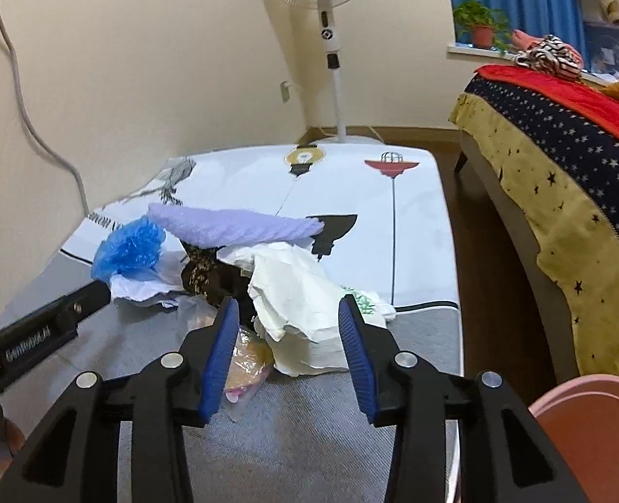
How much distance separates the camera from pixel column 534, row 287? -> 41.6 cm
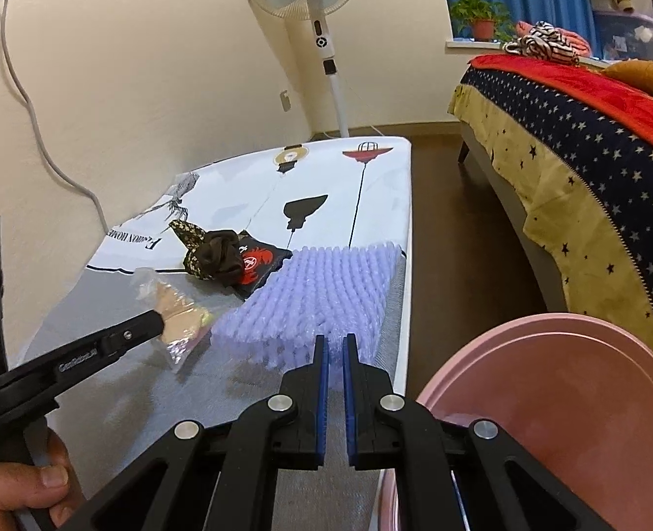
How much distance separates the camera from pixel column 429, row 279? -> 74.3 cm
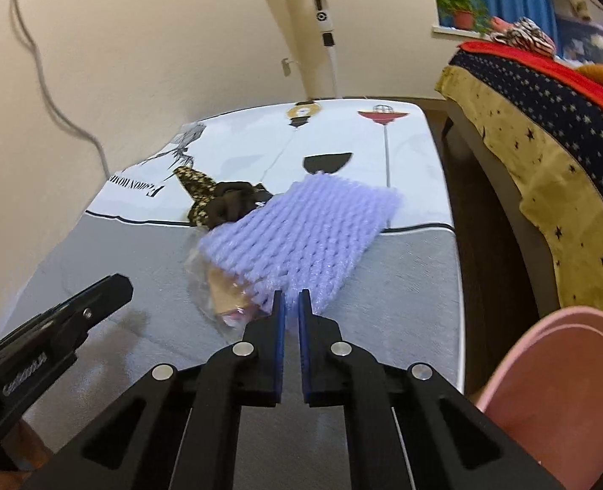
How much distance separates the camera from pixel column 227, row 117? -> 47.0 cm
